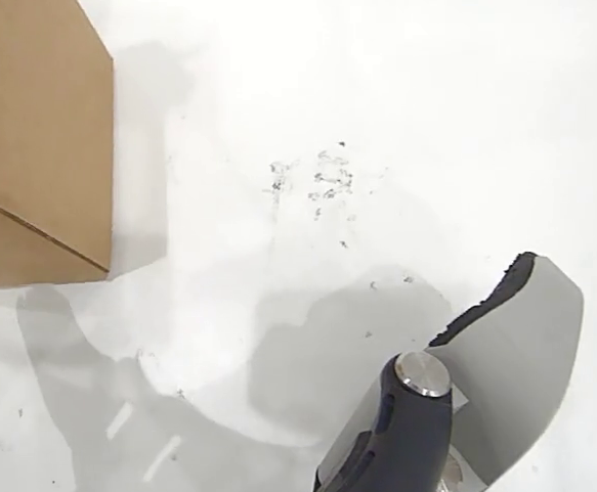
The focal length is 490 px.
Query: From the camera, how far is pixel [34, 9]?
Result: around 10.0 cm
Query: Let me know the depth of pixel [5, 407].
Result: around 13.4 cm
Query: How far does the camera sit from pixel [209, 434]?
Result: around 13.2 cm
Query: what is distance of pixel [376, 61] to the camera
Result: around 15.2 cm
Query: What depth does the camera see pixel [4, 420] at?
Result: around 13.3 cm
